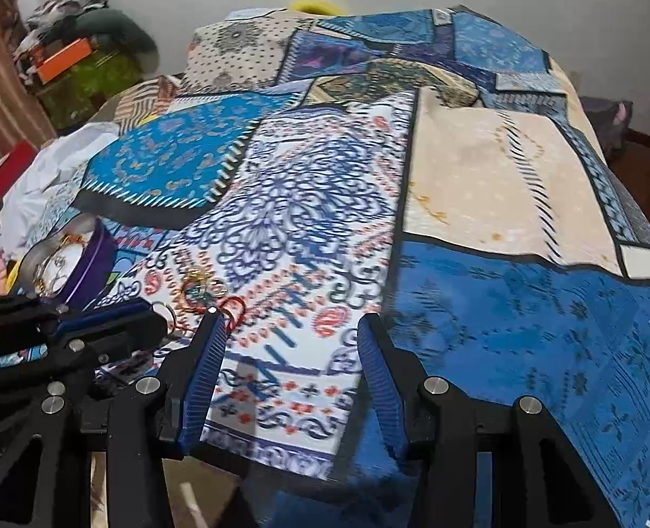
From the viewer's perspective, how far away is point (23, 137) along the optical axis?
3.684 feet

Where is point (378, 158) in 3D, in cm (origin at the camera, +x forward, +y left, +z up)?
(22.0, -3.8, 7.2)

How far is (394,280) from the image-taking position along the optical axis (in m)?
0.159

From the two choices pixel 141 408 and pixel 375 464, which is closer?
pixel 141 408

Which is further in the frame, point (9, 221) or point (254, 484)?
point (9, 221)

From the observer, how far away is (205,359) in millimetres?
92

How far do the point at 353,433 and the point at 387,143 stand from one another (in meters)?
0.197

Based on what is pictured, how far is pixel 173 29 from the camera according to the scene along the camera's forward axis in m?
1.238

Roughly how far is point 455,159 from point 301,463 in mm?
230

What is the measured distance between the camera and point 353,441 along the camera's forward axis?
0.101 meters

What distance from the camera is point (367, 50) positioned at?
0.557m

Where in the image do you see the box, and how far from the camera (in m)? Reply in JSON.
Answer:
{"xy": [81, 262], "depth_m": 0.204}

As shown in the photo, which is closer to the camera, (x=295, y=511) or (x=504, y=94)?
(x=295, y=511)

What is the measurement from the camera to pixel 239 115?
1.244 feet

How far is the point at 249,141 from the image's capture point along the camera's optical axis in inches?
12.06

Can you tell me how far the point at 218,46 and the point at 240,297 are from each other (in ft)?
1.999

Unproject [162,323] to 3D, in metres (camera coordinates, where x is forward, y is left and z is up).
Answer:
(0.146, 0.078, -0.030)

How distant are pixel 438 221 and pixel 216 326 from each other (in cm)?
14.7
